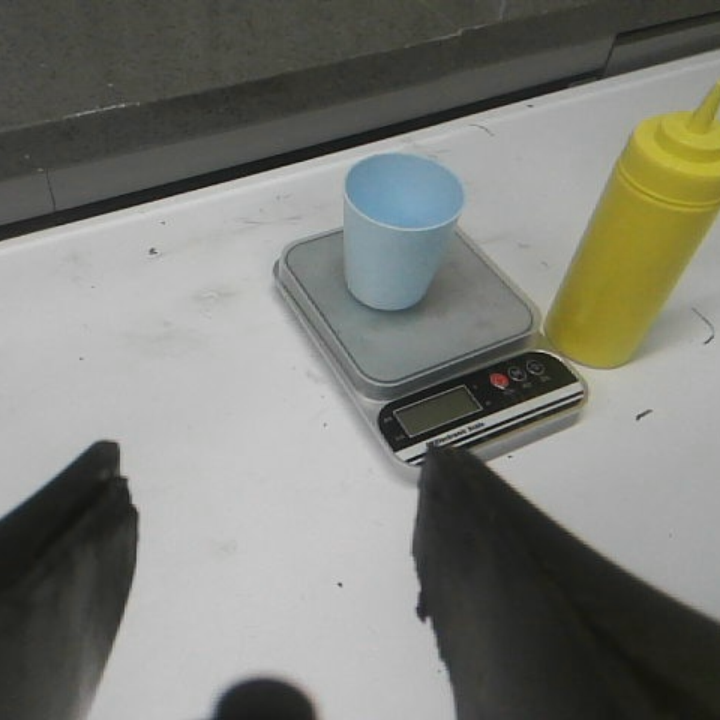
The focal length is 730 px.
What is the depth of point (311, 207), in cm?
62.7
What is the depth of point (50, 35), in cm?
55.8
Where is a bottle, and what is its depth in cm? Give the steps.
Pixel: (644, 248)
Edges: (604, 193), (696, 249)
Span in the image = √((696 - 604)² + (249 - 193)²) = 108 px
Real span ≈ 6.4 cm
Depth = focal length · real span / span in the image = 730 · 6.4 / 108 = 43.3 cm
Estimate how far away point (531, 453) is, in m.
0.466
